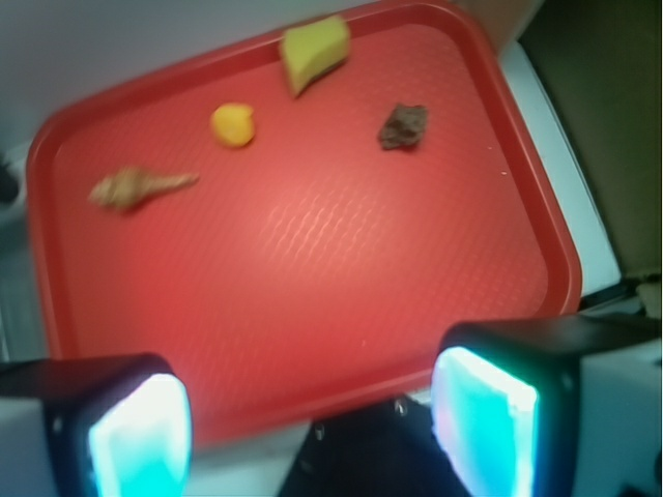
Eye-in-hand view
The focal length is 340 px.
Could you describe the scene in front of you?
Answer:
I see a red tray with a textured surface and a raised rim, mostly empty in the middle. Towards its far side are a tan shell-like object, a small rounded yellow item, a yellow-green wedge-shaped block and a lumpy grey-brown piece. My two gripper fingers, with bright cyan glowing pads, are at the bottom of the view.
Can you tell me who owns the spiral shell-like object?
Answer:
Can't tell from the photo.
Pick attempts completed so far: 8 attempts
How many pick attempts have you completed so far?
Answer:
8 attempts
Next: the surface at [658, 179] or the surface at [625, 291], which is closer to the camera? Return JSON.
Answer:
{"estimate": "surface at [658, 179]"}
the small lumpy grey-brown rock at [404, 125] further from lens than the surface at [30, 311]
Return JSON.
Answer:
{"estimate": false}
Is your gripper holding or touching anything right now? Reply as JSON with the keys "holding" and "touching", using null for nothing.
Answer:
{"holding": null, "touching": null}
